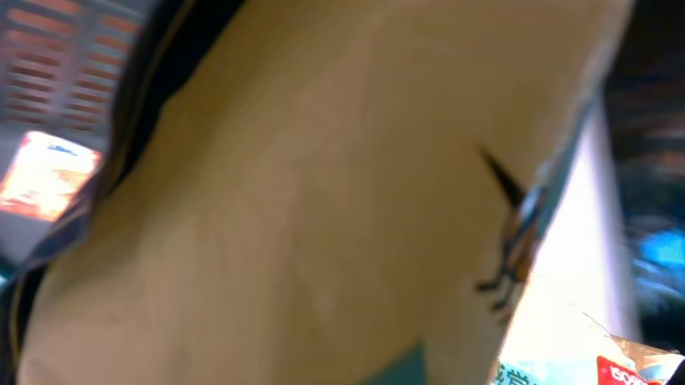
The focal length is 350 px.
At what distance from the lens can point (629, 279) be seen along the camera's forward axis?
49.1 centimetres

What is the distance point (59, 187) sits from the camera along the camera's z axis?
0.316 metres

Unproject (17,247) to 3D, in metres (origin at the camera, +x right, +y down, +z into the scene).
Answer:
(-0.293, 0.049, 0.308)

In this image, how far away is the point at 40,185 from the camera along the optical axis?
1.020ft

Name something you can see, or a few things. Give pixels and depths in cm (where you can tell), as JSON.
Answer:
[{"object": "orange packet", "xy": [48, 170], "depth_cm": 31.5}, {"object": "tan packet", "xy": [300, 203]}]

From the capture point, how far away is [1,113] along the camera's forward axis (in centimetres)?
29.6

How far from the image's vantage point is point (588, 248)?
0.499 metres

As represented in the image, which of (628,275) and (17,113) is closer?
(17,113)

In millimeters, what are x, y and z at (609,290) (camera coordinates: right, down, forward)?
(373, 137, 485)

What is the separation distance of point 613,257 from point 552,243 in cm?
7.8

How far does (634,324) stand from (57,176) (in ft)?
2.373

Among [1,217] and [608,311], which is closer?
[1,217]

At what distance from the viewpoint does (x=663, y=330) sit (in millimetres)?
493

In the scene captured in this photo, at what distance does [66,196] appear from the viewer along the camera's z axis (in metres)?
0.317

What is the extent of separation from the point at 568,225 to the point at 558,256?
0.050 metres

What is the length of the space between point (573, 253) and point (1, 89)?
68.7 centimetres

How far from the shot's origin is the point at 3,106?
0.296 m
